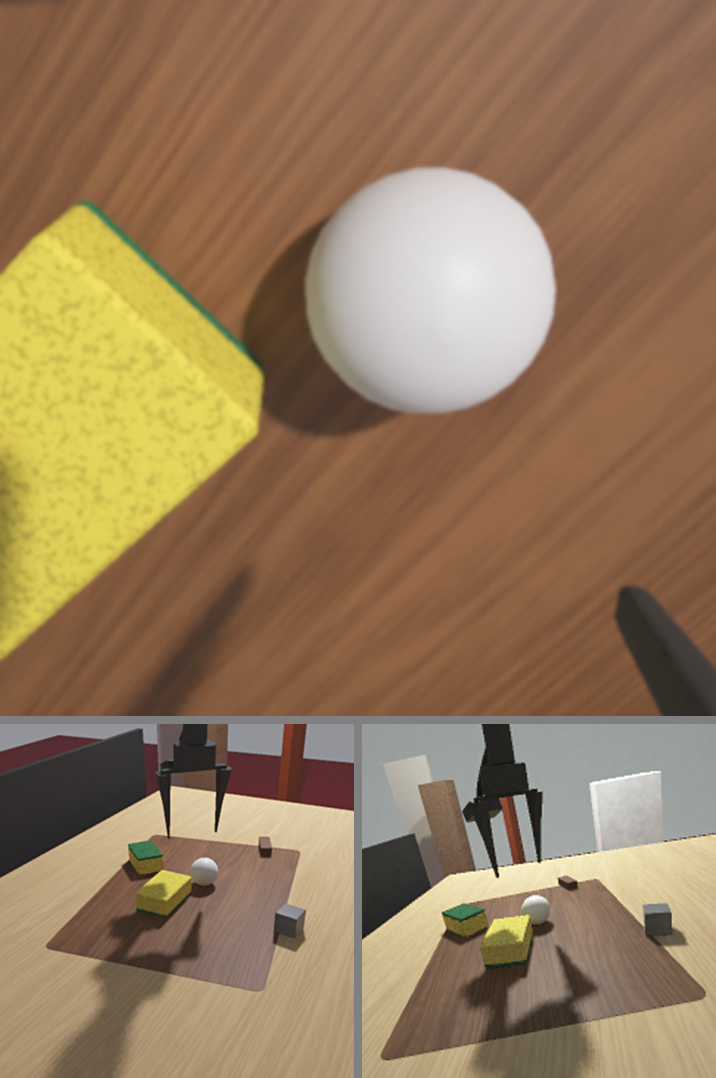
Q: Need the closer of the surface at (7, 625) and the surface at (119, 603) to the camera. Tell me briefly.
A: The surface at (7, 625), it seems.
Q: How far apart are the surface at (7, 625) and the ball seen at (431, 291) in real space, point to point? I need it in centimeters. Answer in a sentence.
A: The distance is about 14.3 cm.
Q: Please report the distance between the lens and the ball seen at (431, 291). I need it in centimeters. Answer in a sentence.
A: It's about 17.0 cm away.
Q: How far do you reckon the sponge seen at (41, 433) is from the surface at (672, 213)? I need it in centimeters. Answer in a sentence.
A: That's roughly 16.8 cm.
